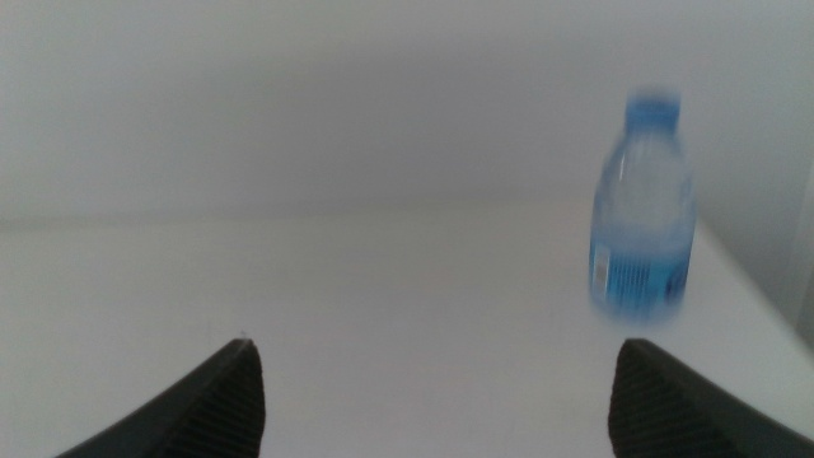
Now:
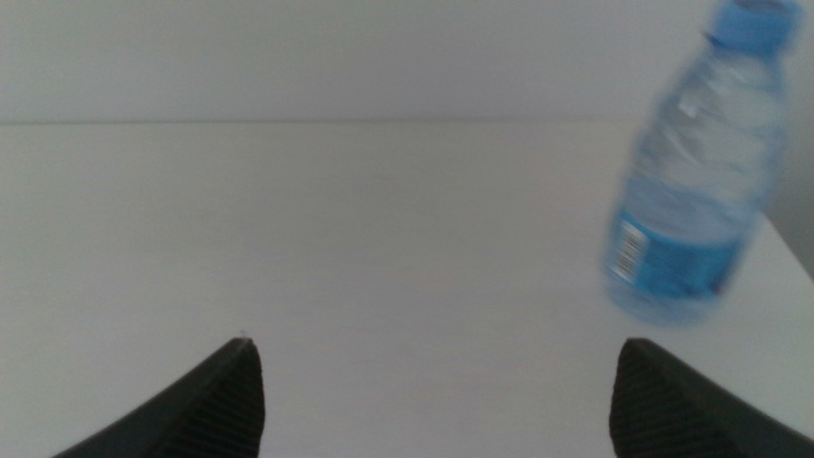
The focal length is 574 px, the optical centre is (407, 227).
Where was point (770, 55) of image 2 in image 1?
[666, 133]
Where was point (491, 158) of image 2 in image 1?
[499, 229]
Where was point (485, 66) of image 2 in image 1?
[490, 160]
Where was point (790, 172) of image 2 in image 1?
[756, 235]
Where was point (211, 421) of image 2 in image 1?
on the gripper
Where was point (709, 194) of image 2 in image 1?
[643, 230]
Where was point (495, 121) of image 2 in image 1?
[502, 202]
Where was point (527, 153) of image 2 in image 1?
[528, 224]
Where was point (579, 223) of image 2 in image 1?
[569, 272]
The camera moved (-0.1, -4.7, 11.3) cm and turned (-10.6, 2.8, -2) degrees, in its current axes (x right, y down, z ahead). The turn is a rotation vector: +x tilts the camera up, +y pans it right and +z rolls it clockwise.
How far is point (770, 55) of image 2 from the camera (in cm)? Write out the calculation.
Same point in image 1: (666, 133)
Lens distortion: small
Corrected for the turn = (666, 133) rotated by (10.6, -2.8, 2) degrees = (649, 32)
Disparity in x = 649 - 770 = -121 px
Pixels from centre = 649 - 407 = 242 px
Depth = (focal length * move right - pixels from centre * move ahead) / disparity = (574 * (-0.1) - 242 * 11.3) / (-121) = (-57.4 - 2734.6) / (-121) = -2792 / (-121) = 23.1 cm
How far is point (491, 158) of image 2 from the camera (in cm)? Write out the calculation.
Same point in image 1: (499, 229)
Lens distortion: small
Corrected for the turn = (499, 229) rotated by (10.6, -2.8, 2) degrees = (473, 125)
Disparity in y = 125 - 158 = -33 px
Pixels from centre = 125 - 227 = -102 px
Depth = (focal length * move down - pixels from centre * move ahead) / disparity = (574 * (-4.7) - (-102) * 11.3) / (-33) = (-2697.8 - (-1152.6)) / (-33) = -1545.2 / (-33) = 46.8 cm
